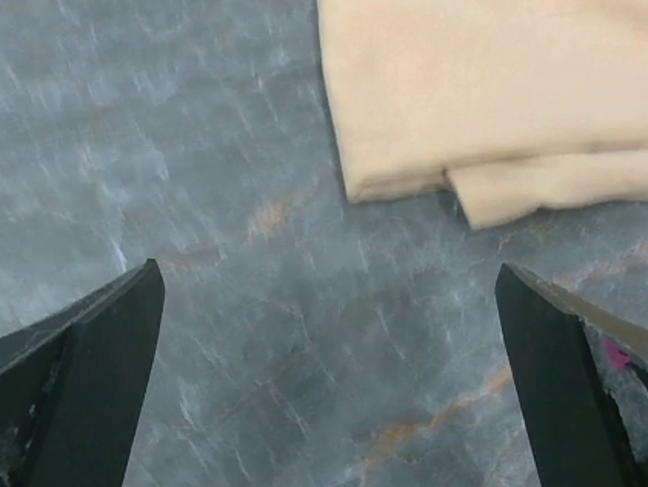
Along the viewing direction, how far away is the spot at 207,36?
A) 30.2 cm
B) 46.2 cm
C) 19.7 cm
Answer:
A
Distance of the spot at 290,227 from the lens?
A) 14.5 cm
B) 25.4 cm
C) 44.7 cm
Answer:
B
what's the gap in depth from the spot at 68,421 to the spot at 539,179
A) 2.0 cm
B) 7.1 cm
C) 3.8 cm
D) 13.4 cm
Answer:
D
What's the camera's distance to the spot at 265,60?
A) 63.7 cm
B) 29.5 cm
C) 137.6 cm
Answer:
B
